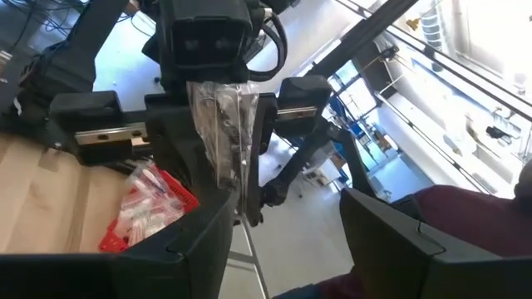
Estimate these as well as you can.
In the wrist camera image, the vertical offset of the packet at pixel (221,124) from the gripper's pointing line is 0.8 in up.
To reach the packet at pixel (221,124), the hand has to go left.
The forward offset of the packet at pixel (221,124) from the gripper's fingertips along the approach axis is 1.6 in.
